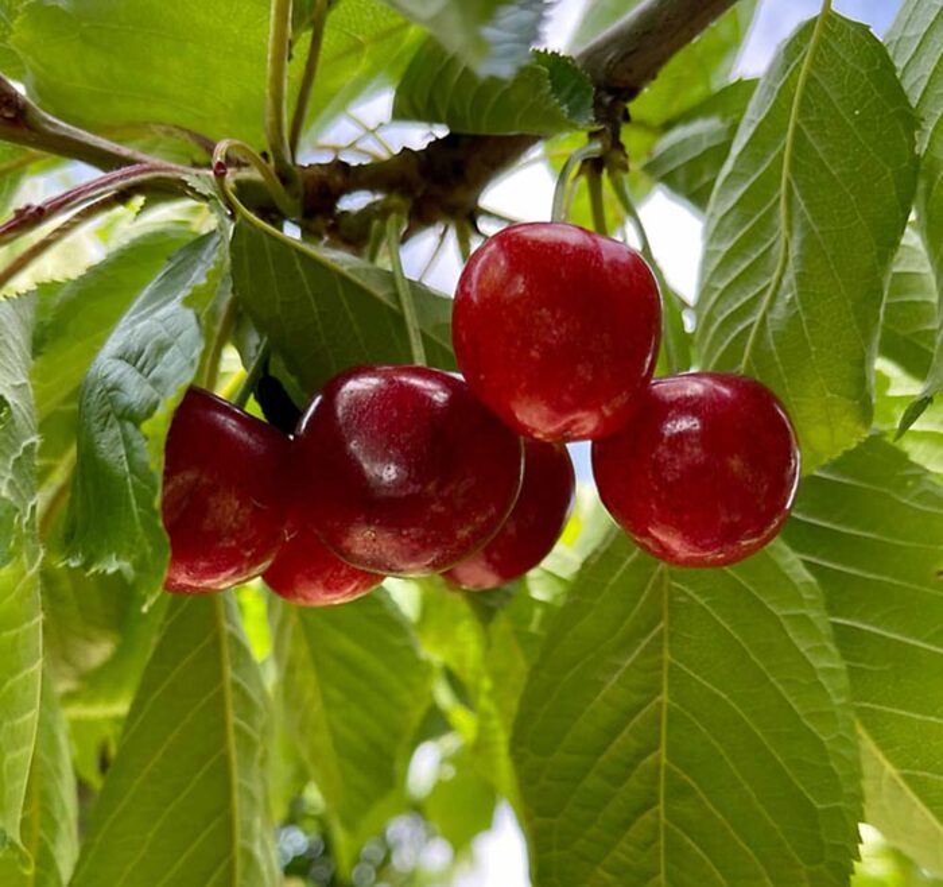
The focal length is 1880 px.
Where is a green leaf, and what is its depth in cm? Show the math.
Location: (808, 231)
Edges: (804, 465), (833, 16)
Apparent size = sqrt((833 - 804)**2 + (465 - 16)**2) = 450 px
Physical size ~ 5.4 cm
Depth = focal length * physical size / apparent size = 1880 * 5.4 / 450 = 22.6 cm
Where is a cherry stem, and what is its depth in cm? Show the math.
Location: (666, 291)
Edges: (612, 167), (687, 367)
Apparent size = sqrt((687 - 612)**2 + (367 - 167)**2) = 214 px
Physical size ~ 2.8 cm
Depth = focal length * physical size / apparent size = 1880 * 2.8 / 214 = 24.6 cm
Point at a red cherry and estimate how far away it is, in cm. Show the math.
Location: (404, 469)
Edges: (297, 437), (512, 502)
Apparent size = sqrt((512 - 297)**2 + (502 - 437)**2) = 225 px
Physical size ~ 2.4 cm
Depth = focal length * physical size / apparent size = 1880 * 2.4 / 225 = 20.1 cm
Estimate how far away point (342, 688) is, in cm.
30.5
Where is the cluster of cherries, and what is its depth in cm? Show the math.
Location: (485, 444)
Edges: (167, 508), (765, 390)
Apparent size = sqrt((765 - 167)**2 + (508 - 390)**2) = 610 px
Physical size ~ 6.4 cm
Depth = focal length * physical size / apparent size = 1880 * 6.4 / 610 = 19.7 cm
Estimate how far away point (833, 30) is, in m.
0.229
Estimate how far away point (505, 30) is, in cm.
15.8
